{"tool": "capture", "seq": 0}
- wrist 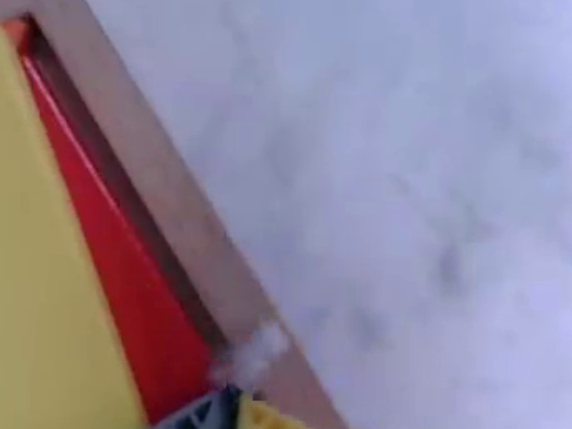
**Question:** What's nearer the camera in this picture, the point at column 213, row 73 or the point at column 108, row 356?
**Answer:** The point at column 108, row 356 is the nearer one.

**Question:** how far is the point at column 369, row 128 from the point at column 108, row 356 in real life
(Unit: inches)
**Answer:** 2.4 inches or so.

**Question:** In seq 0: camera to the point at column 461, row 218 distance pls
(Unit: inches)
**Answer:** Estimated at 5.4 inches.

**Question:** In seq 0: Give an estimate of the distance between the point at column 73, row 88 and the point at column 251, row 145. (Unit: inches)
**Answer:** ~1.3 inches

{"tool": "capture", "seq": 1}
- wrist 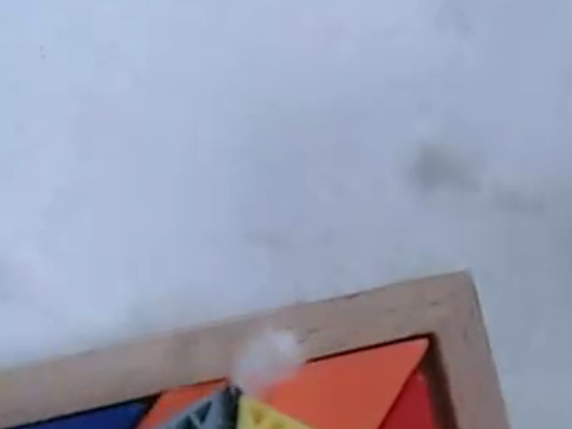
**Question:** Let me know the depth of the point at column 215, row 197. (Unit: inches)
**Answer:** 5.7 inches, roughly.

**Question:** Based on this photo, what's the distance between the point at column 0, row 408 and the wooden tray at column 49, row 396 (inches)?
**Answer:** Roughly 0.3 inches.

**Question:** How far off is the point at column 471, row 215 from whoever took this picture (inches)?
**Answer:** Approximately 5.9 inches.

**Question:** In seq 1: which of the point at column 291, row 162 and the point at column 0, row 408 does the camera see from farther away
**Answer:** The point at column 291, row 162, by depth.

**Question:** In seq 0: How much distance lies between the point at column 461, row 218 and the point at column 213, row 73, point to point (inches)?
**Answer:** Roughly 2.0 inches in a straight line.

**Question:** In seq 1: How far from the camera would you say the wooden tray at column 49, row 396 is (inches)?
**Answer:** The wooden tray at column 49, row 396 sits about 4.9 inches away.

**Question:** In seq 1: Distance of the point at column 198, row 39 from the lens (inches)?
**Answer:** The depth is 6.0 inches.

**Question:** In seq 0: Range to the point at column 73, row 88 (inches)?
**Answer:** The depth is 5.2 inches.

